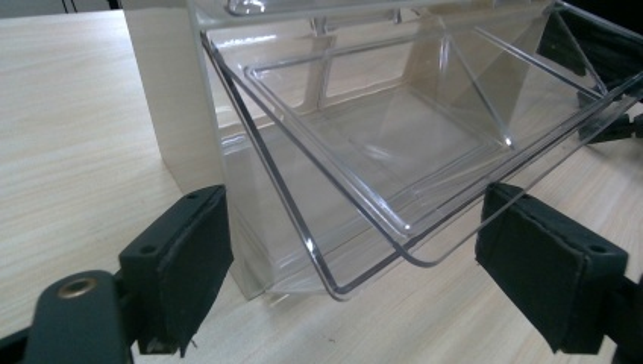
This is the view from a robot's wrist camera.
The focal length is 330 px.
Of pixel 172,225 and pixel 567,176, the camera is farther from pixel 567,176.
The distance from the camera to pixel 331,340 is 16.2cm.
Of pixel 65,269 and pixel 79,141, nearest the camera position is pixel 65,269.
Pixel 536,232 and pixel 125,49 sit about 37.4cm from each other.
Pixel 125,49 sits 32.1cm from the camera.
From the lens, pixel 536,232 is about 7.4cm away.
